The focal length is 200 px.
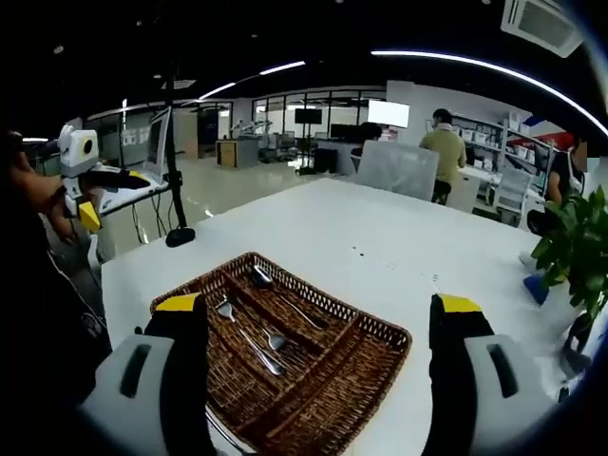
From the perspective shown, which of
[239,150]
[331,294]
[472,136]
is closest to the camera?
[331,294]

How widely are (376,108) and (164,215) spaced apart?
3443 millimetres

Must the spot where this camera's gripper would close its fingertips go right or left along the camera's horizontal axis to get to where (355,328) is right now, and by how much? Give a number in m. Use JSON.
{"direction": "right", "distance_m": 0.054}

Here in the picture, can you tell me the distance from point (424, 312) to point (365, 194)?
0.672 m

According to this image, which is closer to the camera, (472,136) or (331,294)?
(331,294)

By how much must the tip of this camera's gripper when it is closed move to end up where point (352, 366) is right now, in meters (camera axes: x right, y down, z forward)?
(0.044, 0.166, 0.094)

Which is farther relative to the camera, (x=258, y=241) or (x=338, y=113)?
(x=338, y=113)

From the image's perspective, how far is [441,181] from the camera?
1.796 m

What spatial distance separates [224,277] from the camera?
13.80 inches

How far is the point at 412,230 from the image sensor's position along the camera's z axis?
609mm

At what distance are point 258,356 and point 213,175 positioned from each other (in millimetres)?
4700

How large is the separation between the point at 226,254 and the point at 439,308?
48.6 centimetres

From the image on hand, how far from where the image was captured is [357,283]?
15.63 inches

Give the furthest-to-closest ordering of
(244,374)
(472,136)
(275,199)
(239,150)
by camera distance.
(239,150) > (472,136) > (275,199) > (244,374)

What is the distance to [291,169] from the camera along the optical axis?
192.47 inches

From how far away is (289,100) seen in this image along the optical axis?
212.11 inches

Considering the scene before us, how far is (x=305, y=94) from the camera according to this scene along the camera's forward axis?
16.804 ft

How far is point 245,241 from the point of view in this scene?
524 mm

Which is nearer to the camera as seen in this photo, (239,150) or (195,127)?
(239,150)

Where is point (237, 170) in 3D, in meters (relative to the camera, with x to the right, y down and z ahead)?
(-1.903, -1.038, 4.688)

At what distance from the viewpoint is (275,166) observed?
16.812 feet

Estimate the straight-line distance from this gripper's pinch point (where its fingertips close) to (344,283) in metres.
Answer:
0.291

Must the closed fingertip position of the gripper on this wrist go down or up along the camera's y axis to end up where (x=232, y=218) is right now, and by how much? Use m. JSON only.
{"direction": "up", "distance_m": 0.035}

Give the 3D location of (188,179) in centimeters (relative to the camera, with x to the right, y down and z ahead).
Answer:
(-290.2, -76.2, 394.2)

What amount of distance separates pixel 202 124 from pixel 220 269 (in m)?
6.509

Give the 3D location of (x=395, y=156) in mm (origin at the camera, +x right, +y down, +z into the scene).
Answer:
(452, -311, 1024)

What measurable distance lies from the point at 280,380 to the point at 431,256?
0.470 metres
